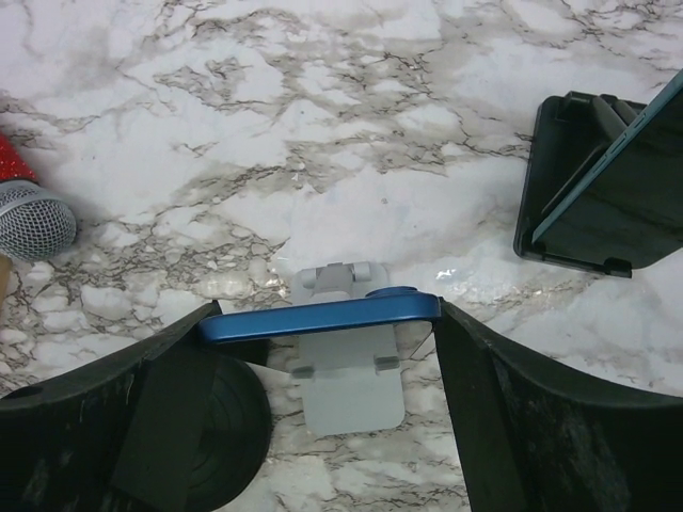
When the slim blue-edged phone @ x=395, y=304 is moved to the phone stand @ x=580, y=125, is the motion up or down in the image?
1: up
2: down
1

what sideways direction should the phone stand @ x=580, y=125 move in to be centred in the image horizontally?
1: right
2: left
2

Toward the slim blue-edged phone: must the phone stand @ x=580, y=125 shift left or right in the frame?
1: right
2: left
2

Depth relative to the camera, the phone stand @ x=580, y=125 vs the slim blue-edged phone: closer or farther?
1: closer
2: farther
2

